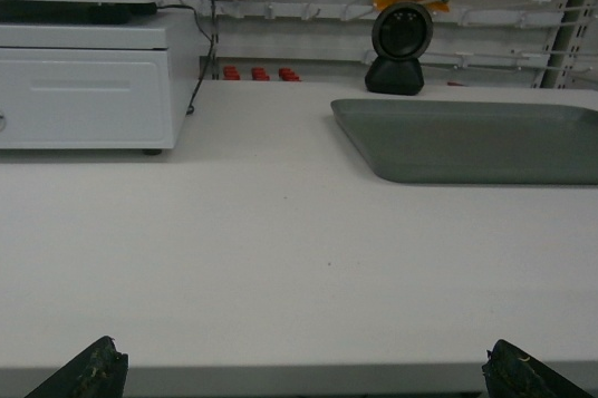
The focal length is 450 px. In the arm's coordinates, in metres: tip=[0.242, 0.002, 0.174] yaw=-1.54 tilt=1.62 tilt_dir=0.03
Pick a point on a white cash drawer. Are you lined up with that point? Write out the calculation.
White cash drawer: pixel (34, 83)
Spot straight below the gripper: below the picture
Offset right in the picture ≈ -0.205 m
Offset up in the picture ≈ 0.330 m
Picture right, in the arm's axes = (cos(yaw), sin(yaw)) = (cos(-1.54), sin(-1.54)) = (0.031, -1.000)
Picture up, in the arm's axes = (-sin(yaw), cos(yaw)) = (1.000, 0.031)
Move = offset right · picture right + offset up · picture up = -0.205 · (0.031, -1.000) + 0.330 · (1.000, 0.031) = (0.324, 0.215) m
Target = tip + move = (0.242, 0.002) + (0.324, 0.215) = (0.566, 0.217) m
Distance to move = √(0.324² + 0.215²) = 0.389 m
Lined up (within 0.02 m)? 0.389 ≥ 0.02, so no
